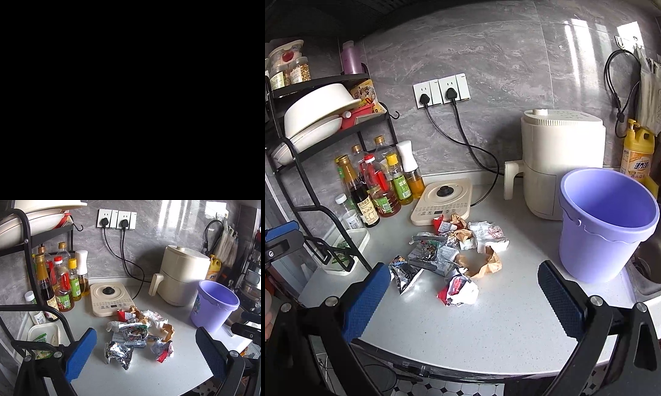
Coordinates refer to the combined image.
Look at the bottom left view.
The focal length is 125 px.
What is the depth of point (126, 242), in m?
0.55
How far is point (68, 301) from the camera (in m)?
0.41
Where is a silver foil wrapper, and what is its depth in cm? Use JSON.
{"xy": [117, 353], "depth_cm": 29.4}
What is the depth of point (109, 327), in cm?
37.7
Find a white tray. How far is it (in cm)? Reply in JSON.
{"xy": [44, 336], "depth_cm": 27.5}
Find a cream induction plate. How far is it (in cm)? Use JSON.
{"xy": [111, 300], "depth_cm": 50.3}
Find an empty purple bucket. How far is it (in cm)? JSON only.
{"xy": [214, 307], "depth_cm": 37.4}
